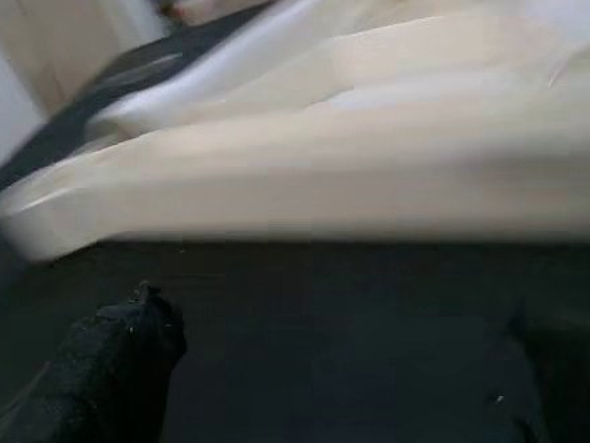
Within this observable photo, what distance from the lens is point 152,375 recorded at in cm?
8.8

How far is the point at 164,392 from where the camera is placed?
9.3 centimetres

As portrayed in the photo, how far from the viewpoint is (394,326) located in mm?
176

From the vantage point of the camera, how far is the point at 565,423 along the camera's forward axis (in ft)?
0.270

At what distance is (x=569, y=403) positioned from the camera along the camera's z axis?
8.1 cm

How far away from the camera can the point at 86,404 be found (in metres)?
0.067

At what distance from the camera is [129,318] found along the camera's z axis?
86mm
